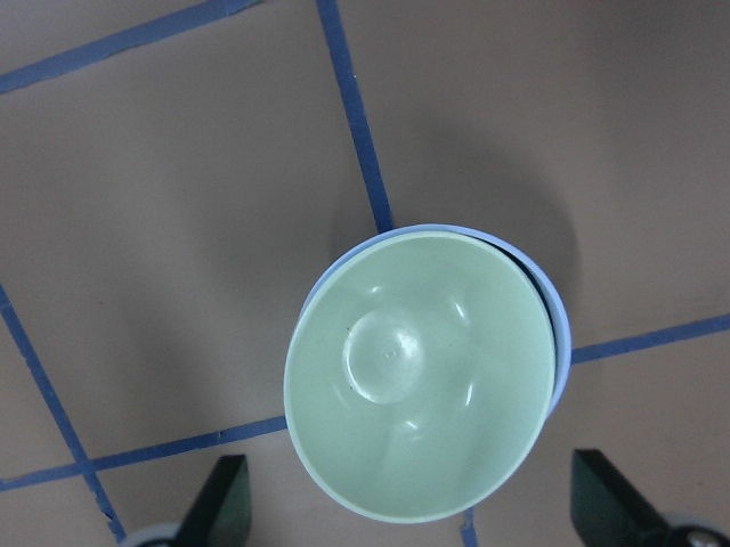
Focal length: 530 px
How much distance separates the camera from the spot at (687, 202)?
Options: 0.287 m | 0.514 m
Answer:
0.287 m
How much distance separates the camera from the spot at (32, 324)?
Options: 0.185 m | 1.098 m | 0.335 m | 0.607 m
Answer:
0.335 m
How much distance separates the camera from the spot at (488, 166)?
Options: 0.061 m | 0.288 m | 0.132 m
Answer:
0.288 m
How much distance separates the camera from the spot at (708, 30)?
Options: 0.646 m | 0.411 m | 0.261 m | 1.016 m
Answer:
0.261 m
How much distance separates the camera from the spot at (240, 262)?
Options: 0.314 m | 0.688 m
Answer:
0.314 m
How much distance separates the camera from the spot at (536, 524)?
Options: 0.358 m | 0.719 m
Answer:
0.358 m
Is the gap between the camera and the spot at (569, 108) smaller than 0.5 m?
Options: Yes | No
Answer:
Yes
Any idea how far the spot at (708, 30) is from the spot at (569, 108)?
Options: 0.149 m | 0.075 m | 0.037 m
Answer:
0.075 m
